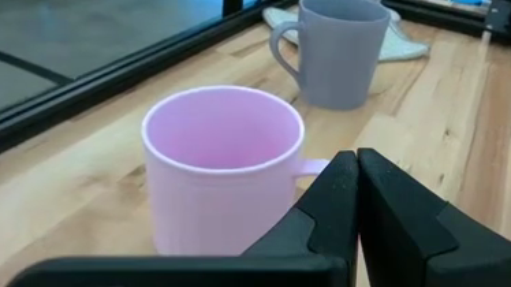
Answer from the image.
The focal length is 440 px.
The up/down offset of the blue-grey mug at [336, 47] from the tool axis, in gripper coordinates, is 4.5 cm down.
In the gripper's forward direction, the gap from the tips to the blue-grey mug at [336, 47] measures 30.0 cm.
